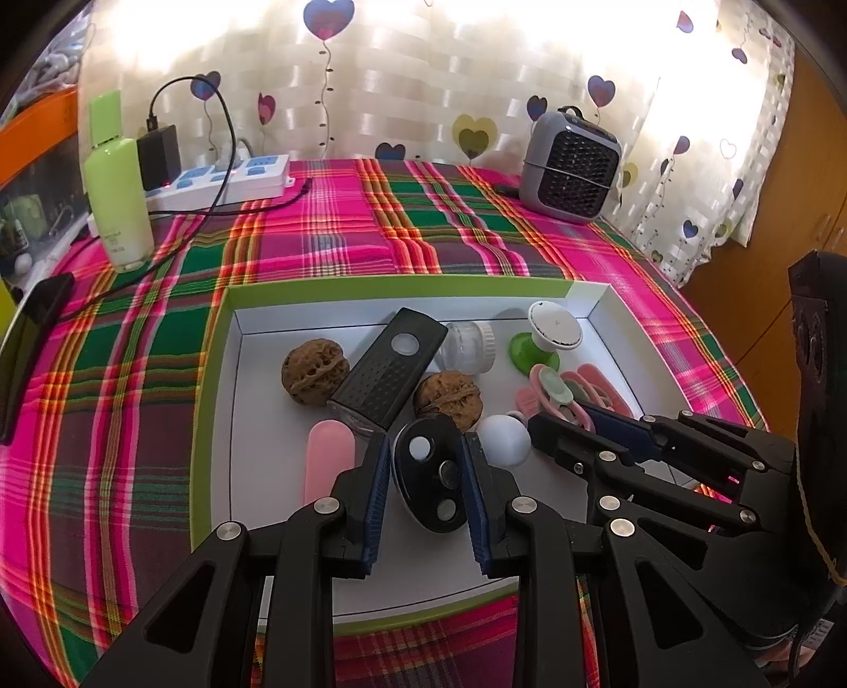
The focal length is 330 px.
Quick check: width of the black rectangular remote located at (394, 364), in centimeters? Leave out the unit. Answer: 2.7
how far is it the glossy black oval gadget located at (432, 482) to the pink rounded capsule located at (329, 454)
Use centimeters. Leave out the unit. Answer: 3.8
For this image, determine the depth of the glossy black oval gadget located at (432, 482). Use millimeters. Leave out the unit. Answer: 112
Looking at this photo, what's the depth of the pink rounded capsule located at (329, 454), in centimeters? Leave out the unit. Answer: 10.8
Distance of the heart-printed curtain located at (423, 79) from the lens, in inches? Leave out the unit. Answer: 12.7
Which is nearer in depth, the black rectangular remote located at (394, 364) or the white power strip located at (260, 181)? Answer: black rectangular remote
